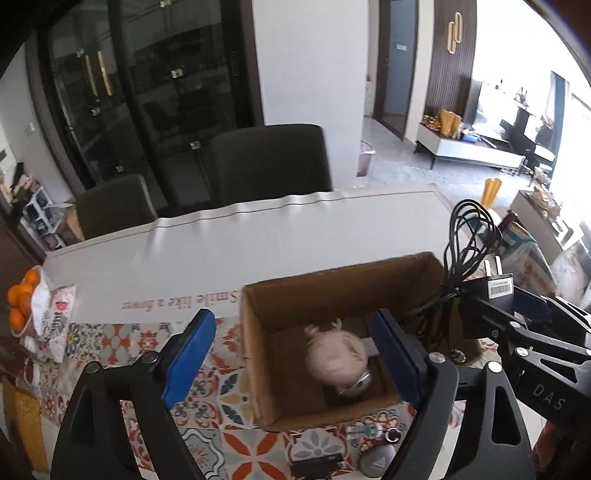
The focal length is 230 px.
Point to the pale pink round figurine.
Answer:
(337, 356)

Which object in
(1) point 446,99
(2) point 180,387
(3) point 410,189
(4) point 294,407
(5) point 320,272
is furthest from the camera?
(1) point 446,99

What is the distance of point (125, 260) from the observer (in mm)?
464

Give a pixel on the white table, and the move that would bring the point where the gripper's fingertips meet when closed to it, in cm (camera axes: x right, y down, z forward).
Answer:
(258,240), offset (-7.3, -5.8, 35.0)

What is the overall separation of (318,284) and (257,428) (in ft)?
0.776

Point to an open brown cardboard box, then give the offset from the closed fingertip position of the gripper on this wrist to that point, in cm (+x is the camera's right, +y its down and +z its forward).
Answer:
[332,295], offset (4.8, 1.9, 13.8)

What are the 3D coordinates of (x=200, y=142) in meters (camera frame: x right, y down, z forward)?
(-0.594, -0.700, 1.258)

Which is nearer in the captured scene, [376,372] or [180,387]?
[180,387]

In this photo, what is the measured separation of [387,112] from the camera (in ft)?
9.476

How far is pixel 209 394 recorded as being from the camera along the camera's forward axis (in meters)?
0.286

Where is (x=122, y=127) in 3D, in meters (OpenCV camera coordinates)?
(-1.137, -0.826, 1.022)

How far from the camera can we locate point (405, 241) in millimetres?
459

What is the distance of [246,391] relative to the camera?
0.956 feet

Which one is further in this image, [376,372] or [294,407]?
[376,372]

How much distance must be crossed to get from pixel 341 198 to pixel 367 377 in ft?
1.388

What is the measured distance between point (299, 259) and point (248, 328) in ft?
0.807

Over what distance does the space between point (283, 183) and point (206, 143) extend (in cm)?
91.3

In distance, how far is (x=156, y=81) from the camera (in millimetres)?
860

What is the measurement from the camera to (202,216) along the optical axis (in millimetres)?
536

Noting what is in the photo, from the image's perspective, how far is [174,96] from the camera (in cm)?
97.7
